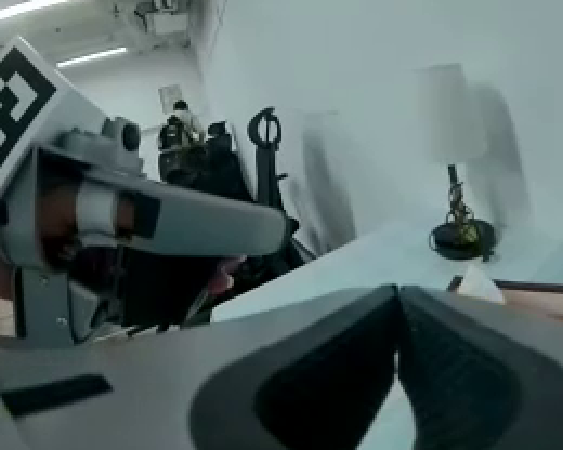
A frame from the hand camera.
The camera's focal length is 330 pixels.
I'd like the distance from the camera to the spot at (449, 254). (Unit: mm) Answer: About 610 mm from the camera.
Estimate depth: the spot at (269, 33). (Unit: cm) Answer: Roughly 156.6 cm from the viewpoint.
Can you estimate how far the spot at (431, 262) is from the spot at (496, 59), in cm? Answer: 43.2 cm or so.
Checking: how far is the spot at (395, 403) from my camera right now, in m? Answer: It's roughly 0.403 m from the lens.
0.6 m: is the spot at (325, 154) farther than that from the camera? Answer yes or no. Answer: Yes
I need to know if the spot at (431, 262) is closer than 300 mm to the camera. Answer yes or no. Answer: No
